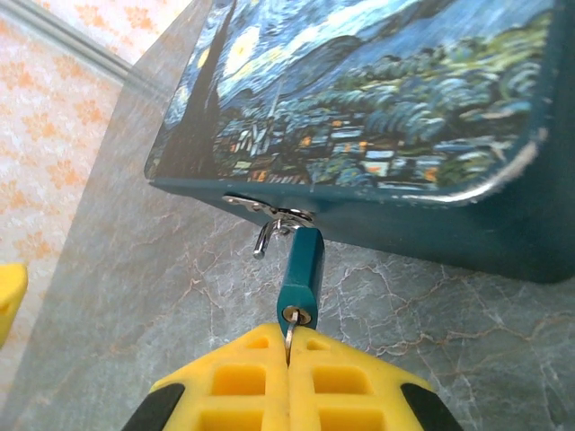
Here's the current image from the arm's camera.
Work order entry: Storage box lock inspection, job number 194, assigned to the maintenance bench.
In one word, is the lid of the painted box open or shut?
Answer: Shut
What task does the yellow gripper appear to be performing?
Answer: It appears to be using a key in the padlock on a decorated box.
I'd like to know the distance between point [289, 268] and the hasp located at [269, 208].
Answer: 0.026 m
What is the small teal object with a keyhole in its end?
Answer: A padlock
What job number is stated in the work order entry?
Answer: The job number stated in the entry is 194.
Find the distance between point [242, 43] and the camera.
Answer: 0.146 m
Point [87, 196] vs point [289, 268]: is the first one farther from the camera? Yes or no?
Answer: yes
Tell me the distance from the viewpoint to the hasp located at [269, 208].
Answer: 0.118 m
